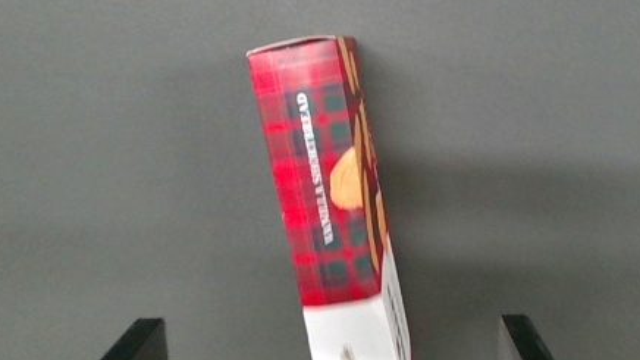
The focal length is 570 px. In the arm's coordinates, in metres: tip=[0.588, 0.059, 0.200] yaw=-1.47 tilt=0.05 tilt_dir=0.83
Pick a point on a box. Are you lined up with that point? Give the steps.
Box: pixel (333, 260)
Where the gripper would land: (350, 221)
Gap right in the image ≈ -0.008 m
Gap up in the image ≈ -0.019 m
Image right, in the arm's axes = (cos(yaw), sin(yaw)) = (cos(-1.47), sin(-1.47)) = (0.101, -0.995)
Image up, in the arm's axes = (-sin(yaw), cos(yaw)) = (0.995, 0.101)
Move = gap right × image right + gap up × image up = -0.008 × (0.101, -0.995) + (-0.019) × (0.995, 0.101) = (-0.020, 0.006) m
Goal = tip + move = (0.588, 0.059) + (-0.020, 0.006) = (0.568, 0.065) m
Distance to move = √((-0.020)² + 0.006²) = 0.021 m
Lined up (within 0.02 m)? 0.021 ≥ 0.02, so no
